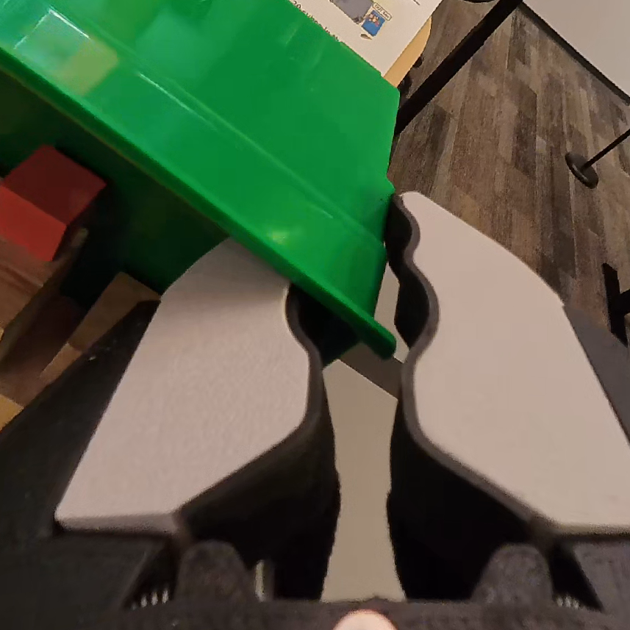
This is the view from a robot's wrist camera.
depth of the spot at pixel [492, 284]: 9.6 centimetres
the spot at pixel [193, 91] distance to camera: 10.4 centimetres
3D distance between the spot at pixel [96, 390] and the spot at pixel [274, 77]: 7.9 centimetres
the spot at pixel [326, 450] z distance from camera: 8.2 centimetres
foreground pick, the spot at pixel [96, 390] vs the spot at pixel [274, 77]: the spot at pixel [96, 390]
